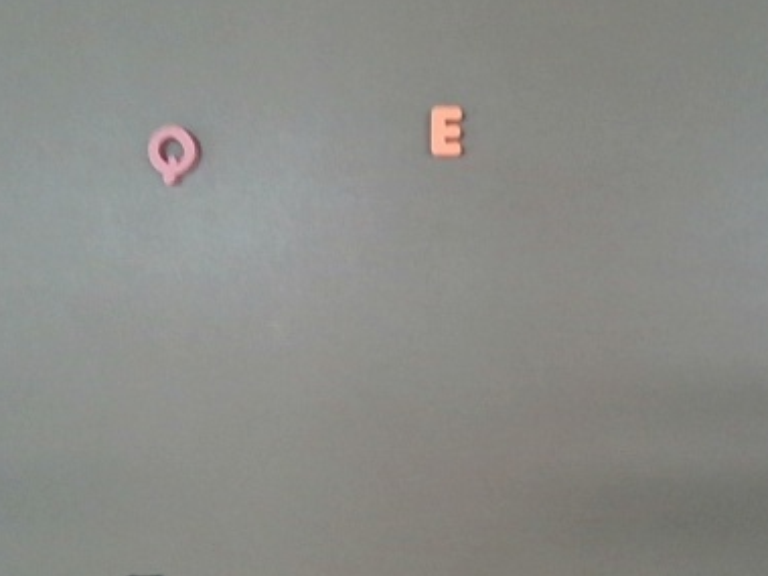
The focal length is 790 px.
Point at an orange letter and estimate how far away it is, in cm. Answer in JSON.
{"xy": [448, 118], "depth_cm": 53.4}
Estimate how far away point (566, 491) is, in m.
0.546
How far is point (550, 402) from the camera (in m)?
0.544
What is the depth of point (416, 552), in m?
0.553
